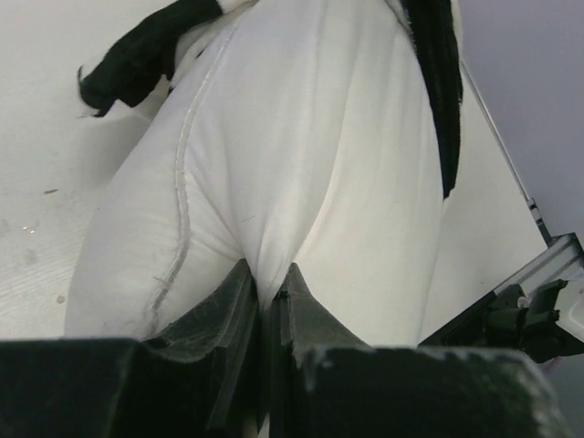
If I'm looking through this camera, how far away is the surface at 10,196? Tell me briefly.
It's 378 mm away.
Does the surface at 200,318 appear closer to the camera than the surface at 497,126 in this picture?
yes
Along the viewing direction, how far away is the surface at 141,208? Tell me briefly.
Close to 137 mm.
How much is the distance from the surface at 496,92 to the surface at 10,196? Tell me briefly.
819 mm or so.
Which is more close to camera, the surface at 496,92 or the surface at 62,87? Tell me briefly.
The surface at 62,87 is nearer the lens.
